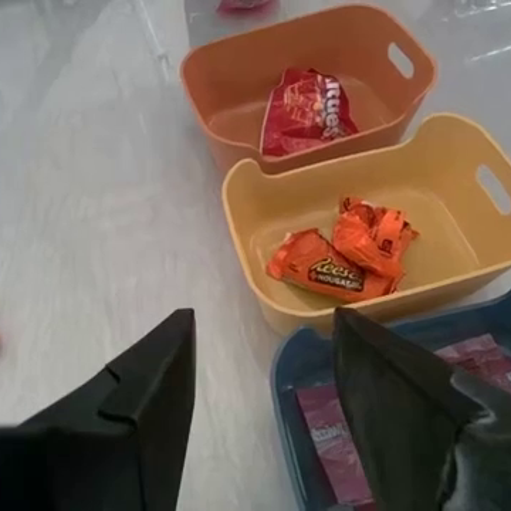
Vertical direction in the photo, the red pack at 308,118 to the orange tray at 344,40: up.
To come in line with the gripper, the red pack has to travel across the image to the left.
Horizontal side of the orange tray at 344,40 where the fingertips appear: left
